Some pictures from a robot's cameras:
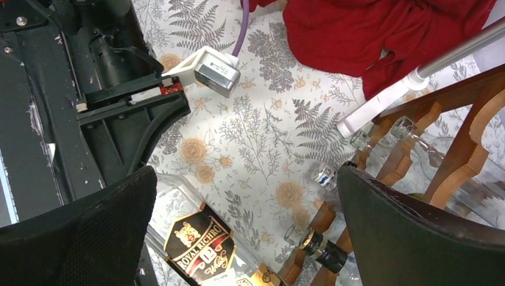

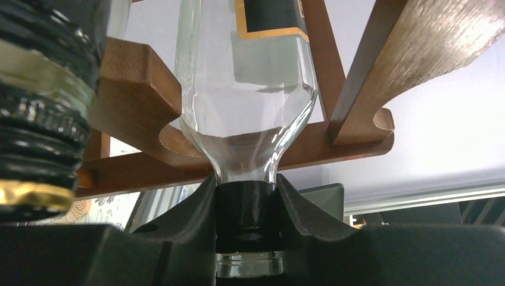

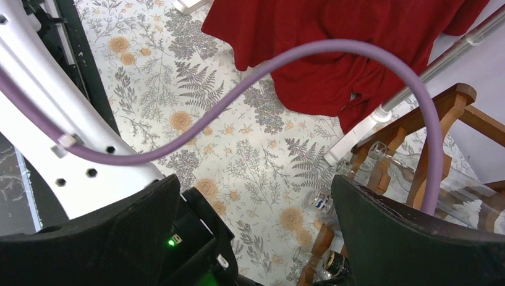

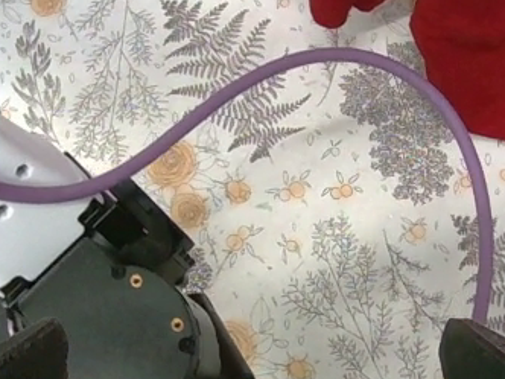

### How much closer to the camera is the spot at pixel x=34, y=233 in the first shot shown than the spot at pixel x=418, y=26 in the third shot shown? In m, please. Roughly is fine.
0.46 meters

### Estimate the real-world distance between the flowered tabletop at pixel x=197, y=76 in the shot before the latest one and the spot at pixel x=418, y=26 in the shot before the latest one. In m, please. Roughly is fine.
About 0.47 meters

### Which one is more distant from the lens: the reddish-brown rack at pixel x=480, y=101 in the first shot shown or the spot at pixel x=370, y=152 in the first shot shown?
The spot at pixel x=370, y=152 in the first shot shown

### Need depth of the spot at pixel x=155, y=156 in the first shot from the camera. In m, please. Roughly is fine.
About 0.50 meters

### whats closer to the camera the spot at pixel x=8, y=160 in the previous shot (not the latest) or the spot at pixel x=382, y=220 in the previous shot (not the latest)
The spot at pixel x=382, y=220 in the previous shot (not the latest)

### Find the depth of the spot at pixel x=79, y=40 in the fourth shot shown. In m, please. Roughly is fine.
About 0.54 meters

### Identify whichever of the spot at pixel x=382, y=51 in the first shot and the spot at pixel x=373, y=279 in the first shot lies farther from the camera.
The spot at pixel x=382, y=51 in the first shot

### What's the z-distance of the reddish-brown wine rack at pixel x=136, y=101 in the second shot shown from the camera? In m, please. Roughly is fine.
About 0.09 meters

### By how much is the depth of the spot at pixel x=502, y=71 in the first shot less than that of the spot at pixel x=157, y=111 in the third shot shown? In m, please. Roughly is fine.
0.20 meters

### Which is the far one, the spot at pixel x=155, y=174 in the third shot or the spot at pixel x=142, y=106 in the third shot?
The spot at pixel x=142, y=106 in the third shot

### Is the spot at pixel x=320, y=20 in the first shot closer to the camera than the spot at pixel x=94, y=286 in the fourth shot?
No

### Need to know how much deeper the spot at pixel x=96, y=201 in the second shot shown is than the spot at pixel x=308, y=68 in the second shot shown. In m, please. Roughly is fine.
About 0.15 meters

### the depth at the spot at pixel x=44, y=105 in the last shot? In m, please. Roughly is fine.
About 0.53 meters

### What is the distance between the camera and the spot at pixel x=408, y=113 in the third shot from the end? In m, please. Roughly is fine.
About 0.53 meters

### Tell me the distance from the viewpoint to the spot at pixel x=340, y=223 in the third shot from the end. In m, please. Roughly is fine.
About 0.08 meters

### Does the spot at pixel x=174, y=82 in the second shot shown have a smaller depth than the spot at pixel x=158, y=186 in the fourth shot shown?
Yes

